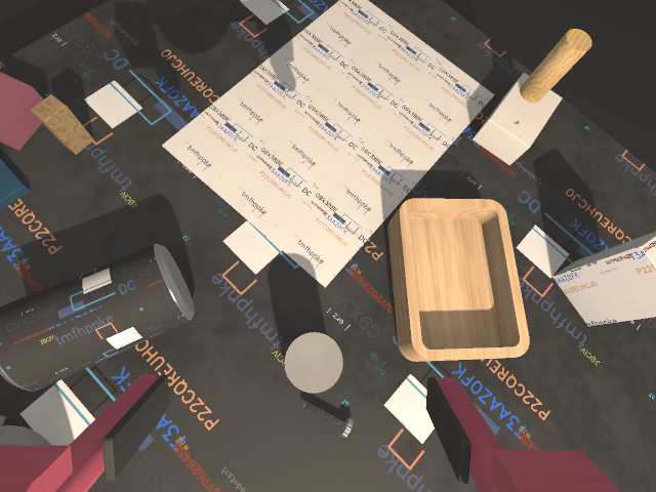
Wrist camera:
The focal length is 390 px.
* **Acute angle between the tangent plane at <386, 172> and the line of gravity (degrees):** 90
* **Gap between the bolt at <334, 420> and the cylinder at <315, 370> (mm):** 9
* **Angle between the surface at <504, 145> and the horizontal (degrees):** 90
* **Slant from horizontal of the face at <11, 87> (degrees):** 0
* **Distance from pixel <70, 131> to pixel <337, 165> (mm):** 242
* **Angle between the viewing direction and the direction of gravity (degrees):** 19
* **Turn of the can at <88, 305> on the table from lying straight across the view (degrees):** 27
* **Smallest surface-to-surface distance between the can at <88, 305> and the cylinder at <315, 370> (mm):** 79
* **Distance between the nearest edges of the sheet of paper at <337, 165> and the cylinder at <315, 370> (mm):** 47
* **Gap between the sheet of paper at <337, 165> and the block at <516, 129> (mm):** 10
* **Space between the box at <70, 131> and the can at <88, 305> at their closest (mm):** 128
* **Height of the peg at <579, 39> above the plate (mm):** 70
